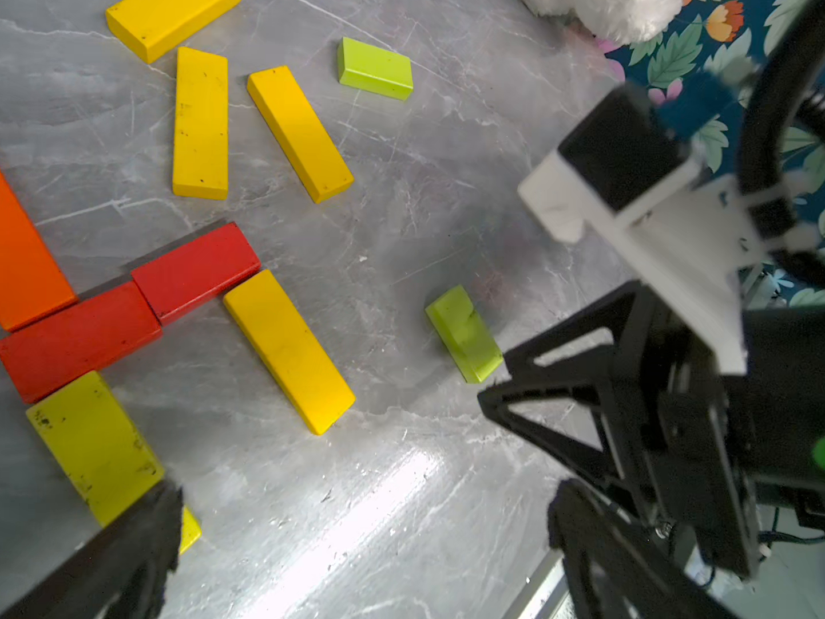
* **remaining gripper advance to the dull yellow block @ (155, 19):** 22.2 centimeters
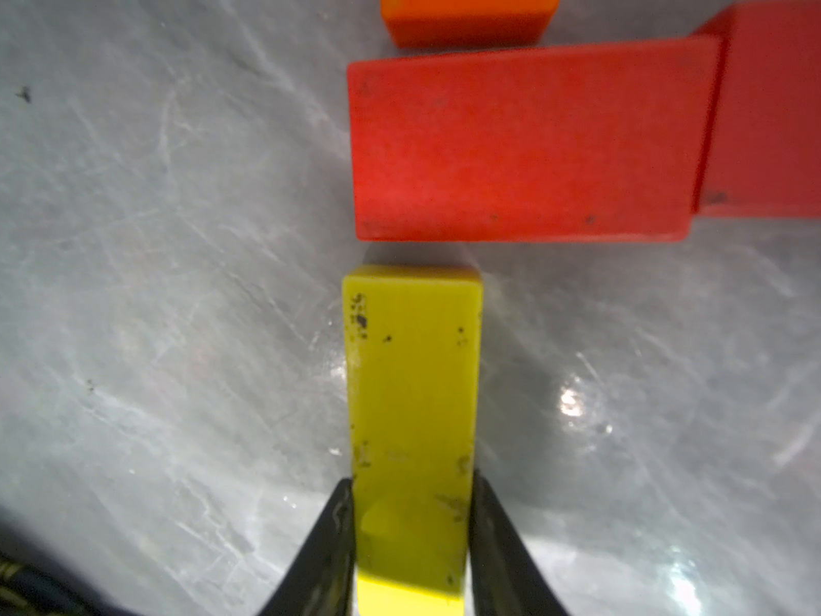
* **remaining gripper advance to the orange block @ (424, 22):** 1.2 centimeters
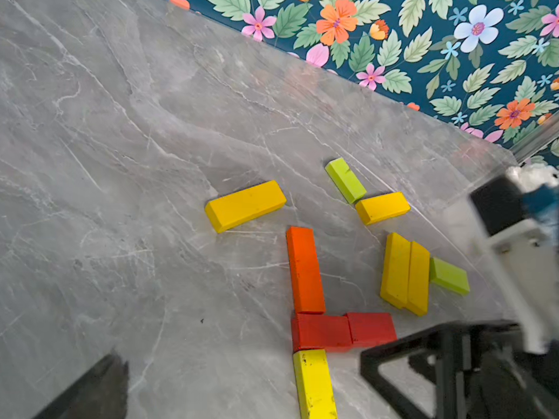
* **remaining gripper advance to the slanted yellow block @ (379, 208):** 35.9 centimeters
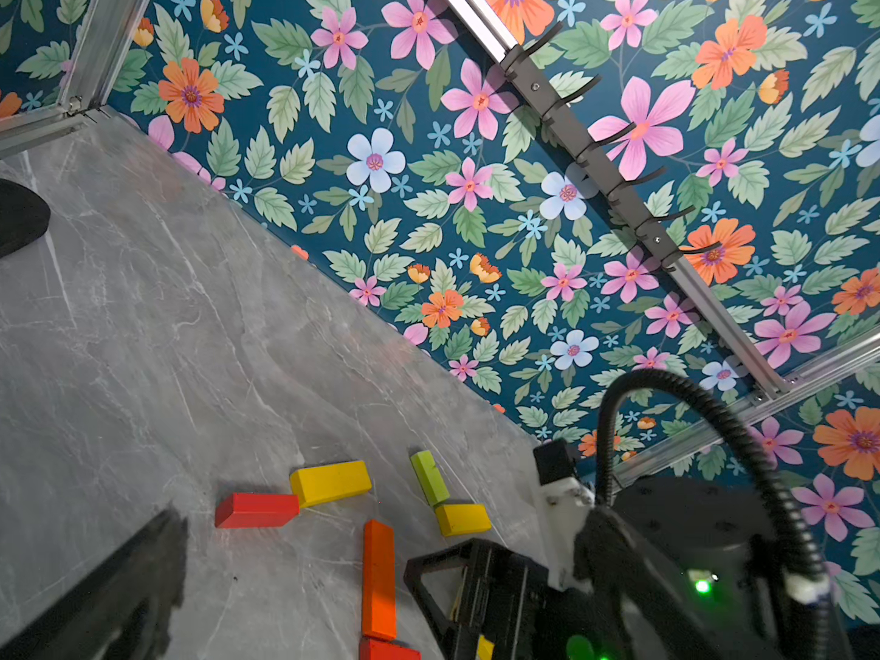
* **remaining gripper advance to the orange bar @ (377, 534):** 20.2 centimeters
